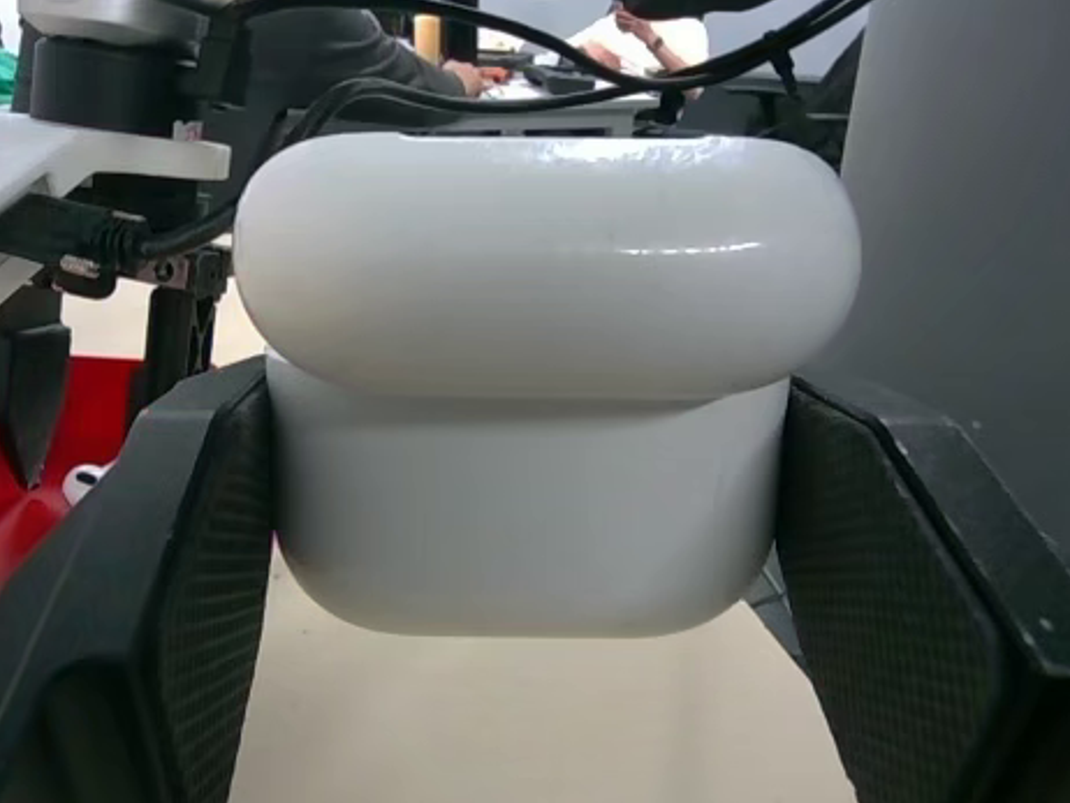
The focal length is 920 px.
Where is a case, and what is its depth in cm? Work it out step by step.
Pixel: (545, 396)
Endpoints: (270, 383), (789, 390)
Span in the image = √((789 - 270)² + (390 - 383)²) = 519 px
True span ≈ 4.8 cm
Distance = focal length · true span / span in the image = 920 · 4.8 / 519 = 8.5 cm
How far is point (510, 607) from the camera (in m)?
0.087
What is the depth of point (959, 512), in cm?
6.5
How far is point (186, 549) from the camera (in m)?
0.066
